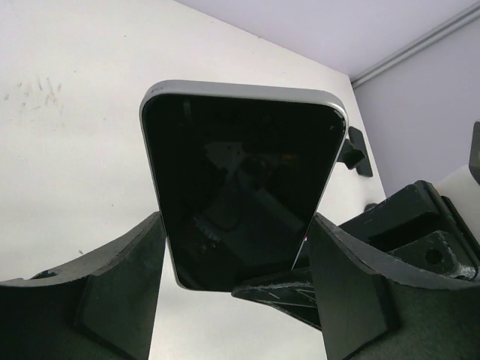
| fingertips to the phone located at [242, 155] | 5.0 centimeters |
